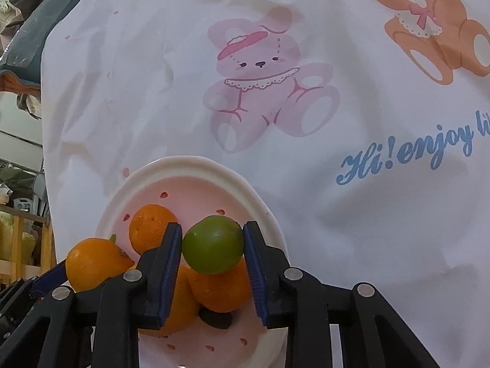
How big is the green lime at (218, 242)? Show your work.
True size: about 3.2 cm
Edges: (187, 262), (241, 228)
Size in pixels = sqrt((241 - 187)^2 + (262 - 228)^2) = 64 px
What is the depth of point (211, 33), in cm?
23.2
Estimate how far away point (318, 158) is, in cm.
14.4
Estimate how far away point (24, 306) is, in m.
0.140
